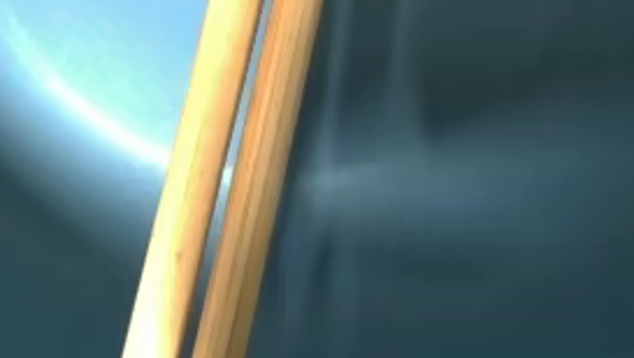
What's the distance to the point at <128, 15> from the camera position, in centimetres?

Approx. 13.8 centimetres.

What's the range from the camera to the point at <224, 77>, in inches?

Approx. 3.9 inches.

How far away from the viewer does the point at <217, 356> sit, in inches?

Approx. 3.7 inches.

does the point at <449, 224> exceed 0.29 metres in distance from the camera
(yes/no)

No.

